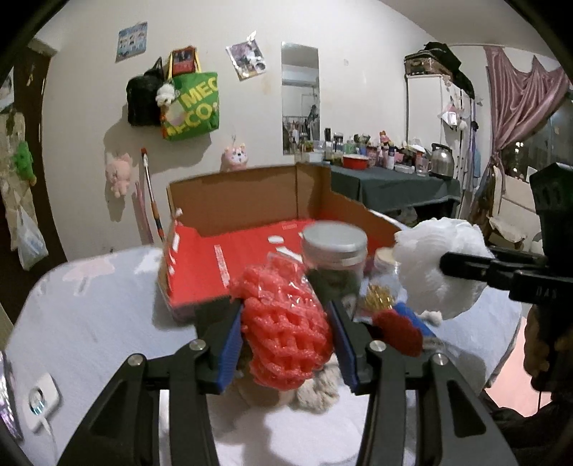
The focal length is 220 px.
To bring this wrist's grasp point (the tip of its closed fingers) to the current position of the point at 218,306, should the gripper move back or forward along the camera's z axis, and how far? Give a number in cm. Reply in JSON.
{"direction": "forward", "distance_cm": 6.3}

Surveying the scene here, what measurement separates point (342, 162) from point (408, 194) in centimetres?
46.9

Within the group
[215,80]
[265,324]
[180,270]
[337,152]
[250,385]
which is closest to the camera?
[265,324]

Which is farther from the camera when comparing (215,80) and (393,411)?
(215,80)

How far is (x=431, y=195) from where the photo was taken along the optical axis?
3.914 ft

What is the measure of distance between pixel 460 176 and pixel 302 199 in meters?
2.10

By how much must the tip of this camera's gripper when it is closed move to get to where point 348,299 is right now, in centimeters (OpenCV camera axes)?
(5.5, 1.0, 5.6)

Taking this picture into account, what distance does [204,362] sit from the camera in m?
0.07

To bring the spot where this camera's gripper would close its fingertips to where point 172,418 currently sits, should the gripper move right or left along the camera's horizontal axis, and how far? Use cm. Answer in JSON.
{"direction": "left", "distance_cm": 3.1}

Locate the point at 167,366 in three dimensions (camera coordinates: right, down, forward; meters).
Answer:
(-0.044, 0.044, 0.065)

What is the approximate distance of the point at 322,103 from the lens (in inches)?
52.43

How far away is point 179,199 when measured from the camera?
409mm

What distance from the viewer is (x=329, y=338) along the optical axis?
9.9 cm

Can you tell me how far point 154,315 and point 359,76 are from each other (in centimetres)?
198.6

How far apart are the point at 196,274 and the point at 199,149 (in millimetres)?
1146

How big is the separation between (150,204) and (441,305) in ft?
4.82

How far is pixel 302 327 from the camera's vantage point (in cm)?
9.7

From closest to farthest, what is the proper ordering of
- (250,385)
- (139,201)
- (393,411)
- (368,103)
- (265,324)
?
(393,411) → (265,324) → (250,385) → (139,201) → (368,103)

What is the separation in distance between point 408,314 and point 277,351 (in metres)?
0.21

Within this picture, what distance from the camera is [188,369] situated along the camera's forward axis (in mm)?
61

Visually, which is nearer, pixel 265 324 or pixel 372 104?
pixel 265 324

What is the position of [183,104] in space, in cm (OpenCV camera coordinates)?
(-53.6, -74.4, 86.3)

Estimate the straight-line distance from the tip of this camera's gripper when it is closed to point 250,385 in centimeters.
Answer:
10.5

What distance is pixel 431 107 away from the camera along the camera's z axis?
132.5 cm

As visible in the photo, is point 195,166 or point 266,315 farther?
point 195,166

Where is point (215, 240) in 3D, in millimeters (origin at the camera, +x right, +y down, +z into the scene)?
(-155, -18, 455)

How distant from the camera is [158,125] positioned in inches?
37.16
